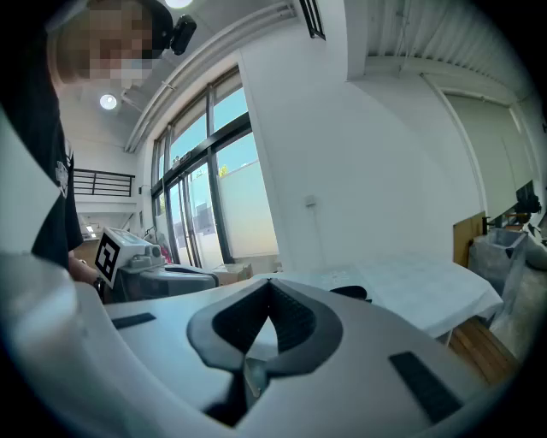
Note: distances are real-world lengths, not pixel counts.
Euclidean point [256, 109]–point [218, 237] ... 1.74 meters
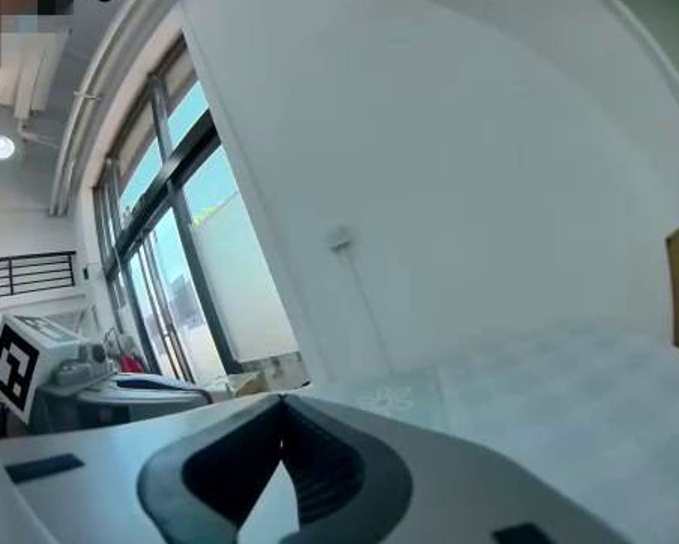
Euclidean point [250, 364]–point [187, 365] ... 0.89 meters
